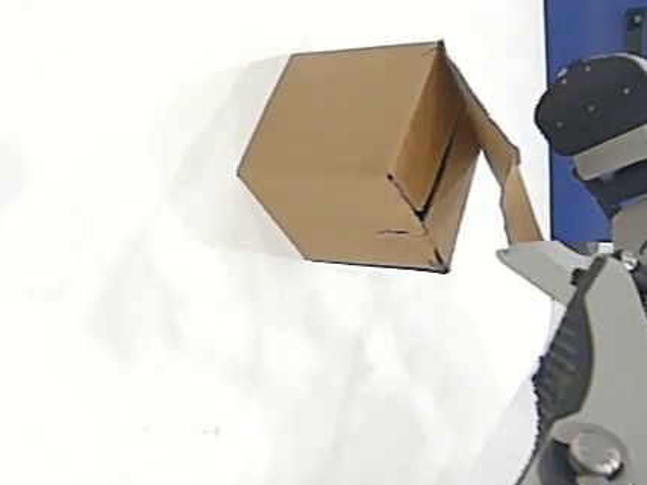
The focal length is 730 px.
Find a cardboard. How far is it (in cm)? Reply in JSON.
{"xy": [367, 147], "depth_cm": 31.7}
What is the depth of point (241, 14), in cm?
34.5
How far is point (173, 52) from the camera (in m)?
0.309
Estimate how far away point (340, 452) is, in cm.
45.5
